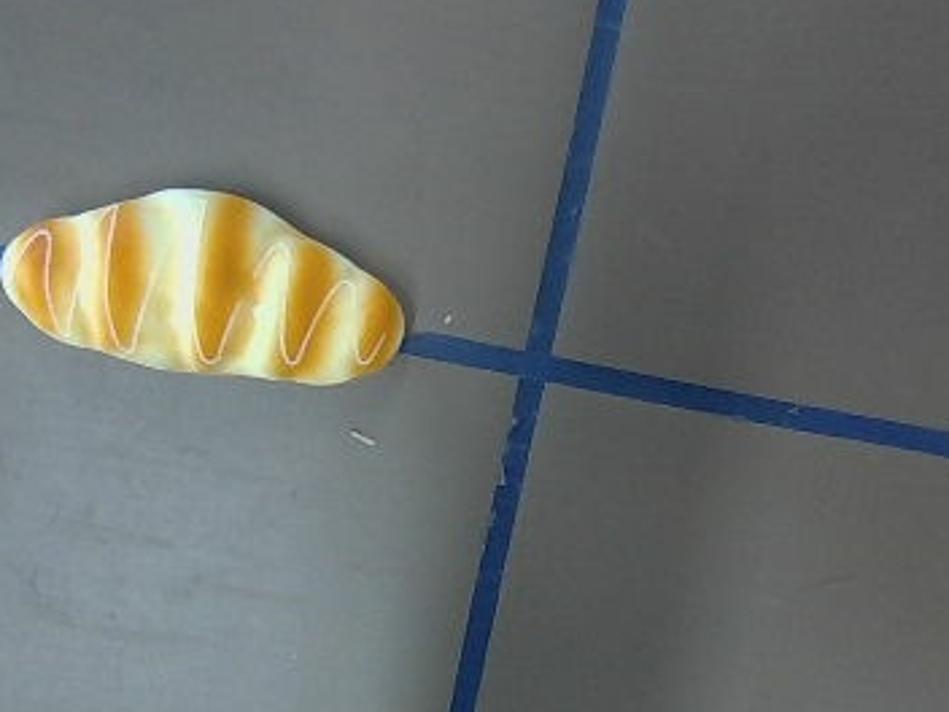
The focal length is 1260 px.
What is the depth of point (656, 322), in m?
0.461
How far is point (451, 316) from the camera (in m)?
0.455
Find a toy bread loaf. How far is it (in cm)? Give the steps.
Pixel: (195, 281)
Endpoints: (1, 261), (395, 300)
Size in the image = sqrt((395 - 1)**2 + (300 - 261)**2) = 396 px
Real size ~ 13.0 cm
Distance = focal length * real size / size in the image = 1260 * 13.0 / 396 = 41.4 cm
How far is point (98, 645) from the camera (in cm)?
47.4
